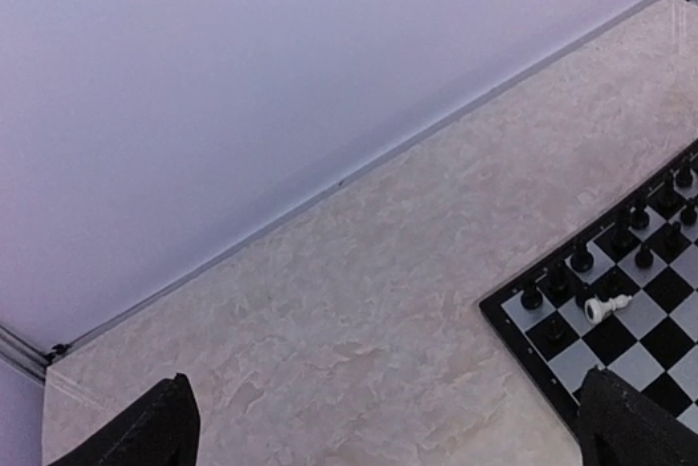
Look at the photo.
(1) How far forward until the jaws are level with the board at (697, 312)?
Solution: around 14.8 cm
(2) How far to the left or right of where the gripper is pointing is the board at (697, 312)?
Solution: right: 23.8 cm
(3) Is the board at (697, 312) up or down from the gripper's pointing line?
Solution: down
